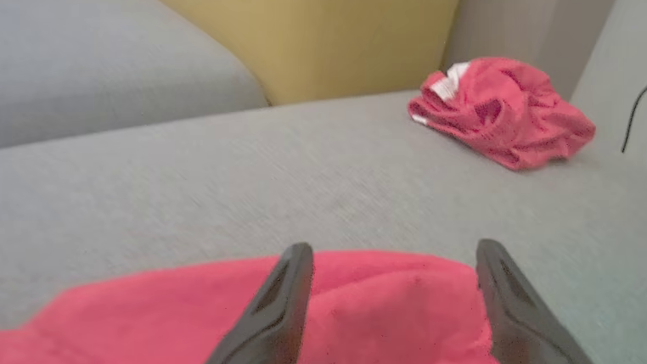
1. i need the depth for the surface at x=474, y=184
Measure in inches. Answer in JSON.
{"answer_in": 13.3}
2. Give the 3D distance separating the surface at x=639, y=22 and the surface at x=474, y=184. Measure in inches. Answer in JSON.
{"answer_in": 25.6}
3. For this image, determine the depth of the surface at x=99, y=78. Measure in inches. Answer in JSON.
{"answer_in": 20.6}
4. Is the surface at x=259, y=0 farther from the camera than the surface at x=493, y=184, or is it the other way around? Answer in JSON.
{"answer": "surface at x=259, y=0"}
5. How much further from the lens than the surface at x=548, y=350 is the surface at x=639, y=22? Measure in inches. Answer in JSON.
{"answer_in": 24.8}
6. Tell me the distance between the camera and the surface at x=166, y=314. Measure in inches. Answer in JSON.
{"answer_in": 5.8}
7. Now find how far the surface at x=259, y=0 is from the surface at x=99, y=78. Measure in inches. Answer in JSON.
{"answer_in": 10.4}
